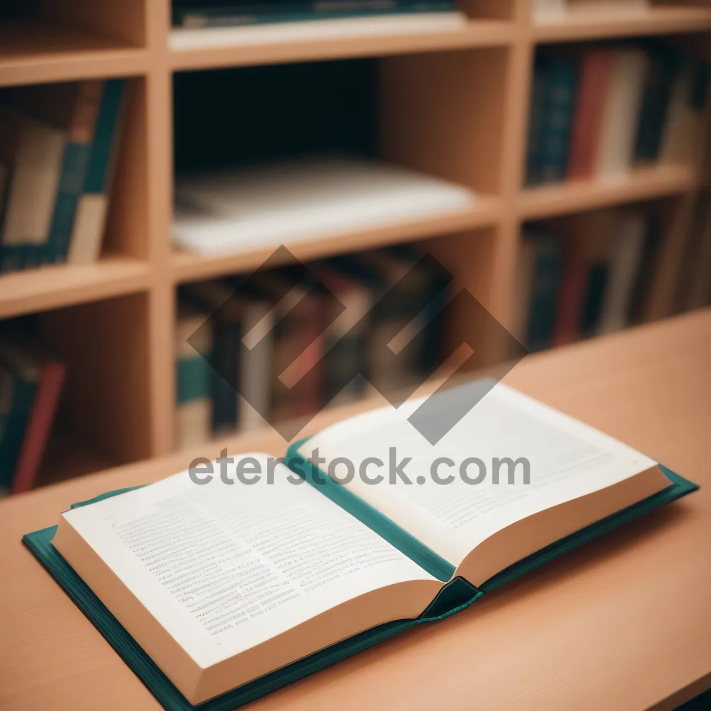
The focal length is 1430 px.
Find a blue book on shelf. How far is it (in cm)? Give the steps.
Position in the image: (90, 178)
Endpoints: (64, 260), (118, 79)
Size in pixels = sqrt((118 - 64)**2 + (260 - 79)**2) = 189 px
Physical size ~ 21.4 cm
Distance = focal length * physical size / size in pixels = 1430 * 21.4 / 189 = 161.9 cm
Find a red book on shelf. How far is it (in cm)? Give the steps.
Position in the image: (39, 426)
Endpoints: (19, 493), (56, 360)
Size in pixels = sqrt((56 - 19)**2 + (493 - 360)**2) = 138 px
Physical size ~ 16.4 cm
Distance = focal length * physical size / size in pixels = 1430 * 16.4 / 138 = 169.9 cm
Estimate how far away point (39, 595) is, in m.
1.076
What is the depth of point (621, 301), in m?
2.309
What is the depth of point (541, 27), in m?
1.860
